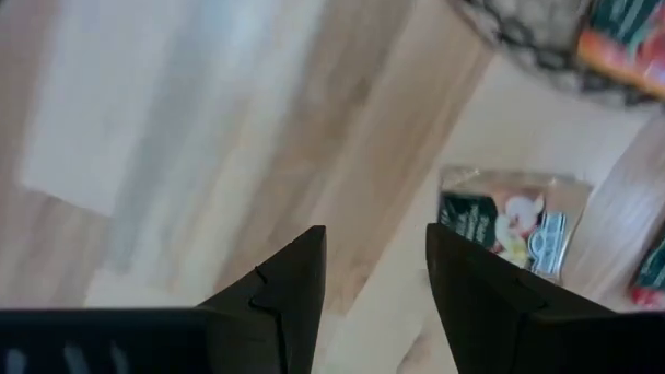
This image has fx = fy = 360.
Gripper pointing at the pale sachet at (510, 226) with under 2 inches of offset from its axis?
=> no
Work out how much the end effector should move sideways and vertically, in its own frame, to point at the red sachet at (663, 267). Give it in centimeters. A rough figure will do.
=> You'd move 18 centimeters right and 7 centimeters down.
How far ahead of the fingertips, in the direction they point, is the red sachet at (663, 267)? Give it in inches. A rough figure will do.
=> Close to 3 inches.
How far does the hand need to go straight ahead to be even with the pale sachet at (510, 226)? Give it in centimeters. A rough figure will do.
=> About 8 centimeters, forward only.
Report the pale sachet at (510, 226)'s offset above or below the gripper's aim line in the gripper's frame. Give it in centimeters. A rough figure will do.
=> You'd move 4 centimeters down.
